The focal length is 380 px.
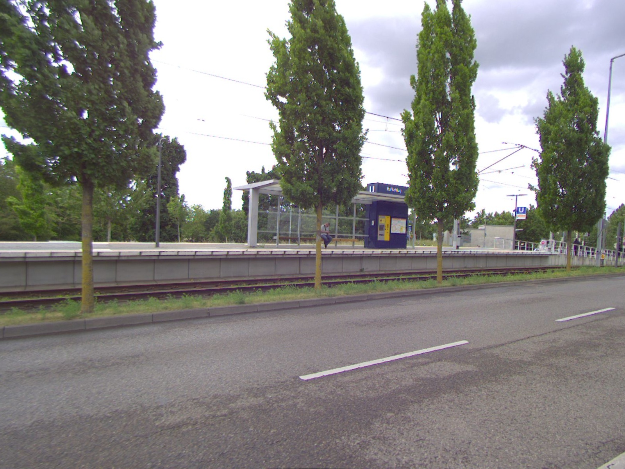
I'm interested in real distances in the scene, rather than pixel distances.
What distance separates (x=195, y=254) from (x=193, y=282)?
119 cm

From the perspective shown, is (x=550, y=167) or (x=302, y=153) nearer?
(x=302, y=153)

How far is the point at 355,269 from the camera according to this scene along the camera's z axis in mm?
18355

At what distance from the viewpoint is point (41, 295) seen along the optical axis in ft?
33.3

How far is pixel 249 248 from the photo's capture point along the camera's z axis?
14.7 m

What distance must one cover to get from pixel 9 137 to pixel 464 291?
1099cm

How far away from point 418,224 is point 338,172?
4663cm

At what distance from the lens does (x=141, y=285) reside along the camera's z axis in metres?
11.9

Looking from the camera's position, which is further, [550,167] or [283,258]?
[550,167]

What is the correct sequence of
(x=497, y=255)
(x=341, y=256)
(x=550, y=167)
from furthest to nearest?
1. (x=497, y=255)
2. (x=550, y=167)
3. (x=341, y=256)

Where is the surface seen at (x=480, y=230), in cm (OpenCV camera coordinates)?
(2305, -45, 5275)

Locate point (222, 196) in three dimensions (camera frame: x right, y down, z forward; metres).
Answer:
(-7.50, -3.08, 32.11)

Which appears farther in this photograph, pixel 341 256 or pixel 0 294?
pixel 341 256

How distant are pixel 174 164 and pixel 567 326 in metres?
37.1

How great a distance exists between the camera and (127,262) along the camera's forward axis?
42.7 ft

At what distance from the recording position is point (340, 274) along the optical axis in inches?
645

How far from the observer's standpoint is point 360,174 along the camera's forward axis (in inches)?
417

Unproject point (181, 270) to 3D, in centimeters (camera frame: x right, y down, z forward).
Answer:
(-476, 126, 1399)

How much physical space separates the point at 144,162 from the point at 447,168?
1098cm

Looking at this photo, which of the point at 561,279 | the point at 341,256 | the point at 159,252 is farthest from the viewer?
the point at 341,256

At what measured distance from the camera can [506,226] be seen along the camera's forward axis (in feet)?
170

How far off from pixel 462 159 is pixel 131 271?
1154 cm

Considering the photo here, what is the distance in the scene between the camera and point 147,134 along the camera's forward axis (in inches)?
319
